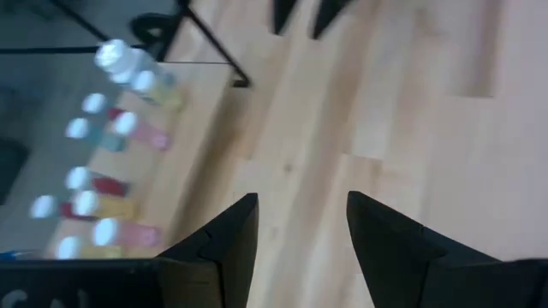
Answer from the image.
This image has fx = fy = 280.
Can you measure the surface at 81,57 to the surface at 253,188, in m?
2.792 m
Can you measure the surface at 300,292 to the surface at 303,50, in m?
0.304 m
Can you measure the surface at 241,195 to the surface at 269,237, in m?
0.065 m
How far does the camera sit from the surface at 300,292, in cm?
27.8 cm
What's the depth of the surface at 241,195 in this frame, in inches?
13.5 in
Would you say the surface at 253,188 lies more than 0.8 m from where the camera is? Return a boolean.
false
